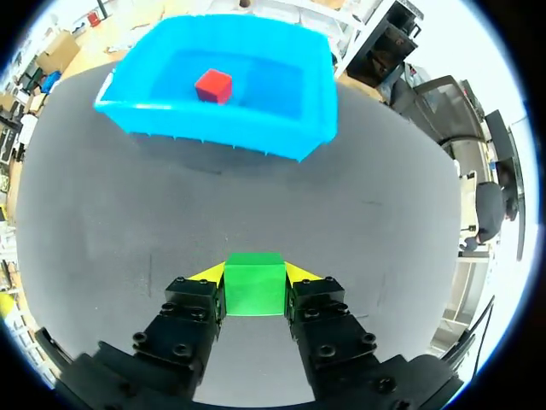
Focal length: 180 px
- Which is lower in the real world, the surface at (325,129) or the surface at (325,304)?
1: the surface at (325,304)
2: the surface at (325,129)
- 2
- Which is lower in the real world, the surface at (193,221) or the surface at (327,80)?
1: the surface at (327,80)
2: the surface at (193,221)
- 2
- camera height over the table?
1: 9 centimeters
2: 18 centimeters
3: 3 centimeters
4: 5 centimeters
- 2
